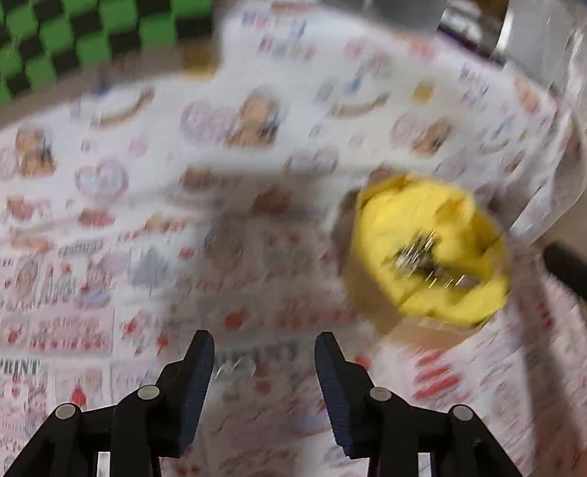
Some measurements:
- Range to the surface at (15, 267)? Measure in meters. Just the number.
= 0.163
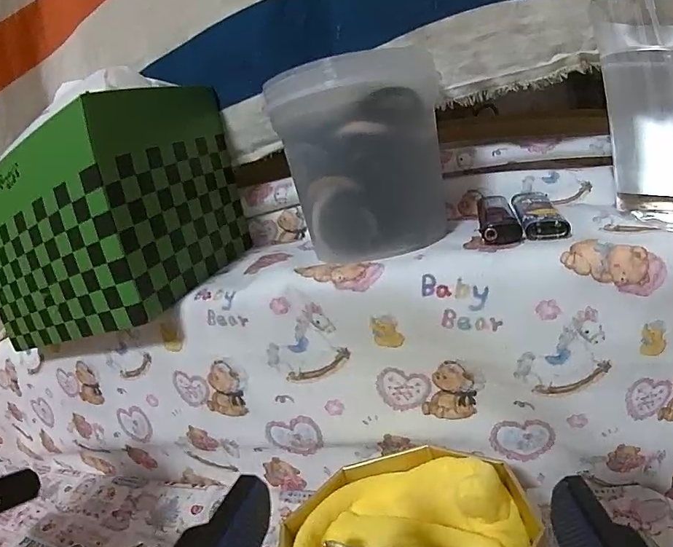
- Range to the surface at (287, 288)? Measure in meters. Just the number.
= 0.228
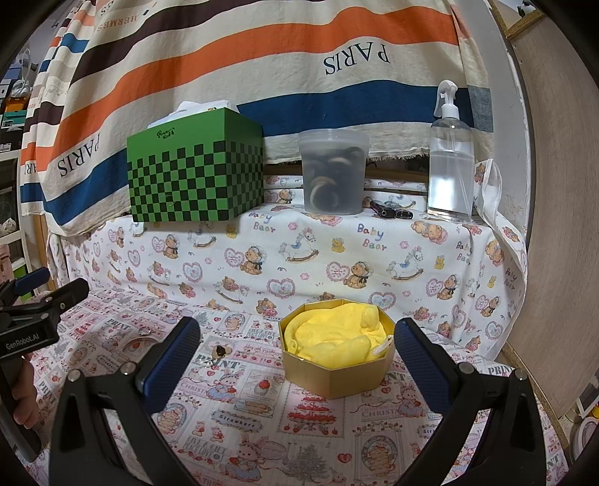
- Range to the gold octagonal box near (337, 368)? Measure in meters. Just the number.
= 0.167
